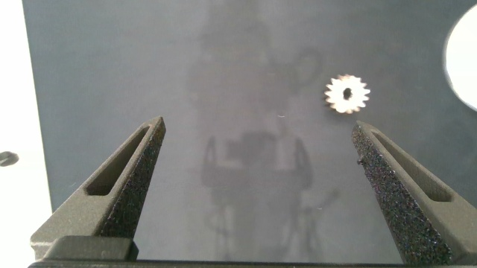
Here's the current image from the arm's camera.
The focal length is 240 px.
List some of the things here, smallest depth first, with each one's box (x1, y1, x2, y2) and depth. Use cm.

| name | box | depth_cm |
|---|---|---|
| white round object | [444, 5, 477, 111] | 27.2 |
| small metal gear | [325, 74, 370, 114] | 27.3 |

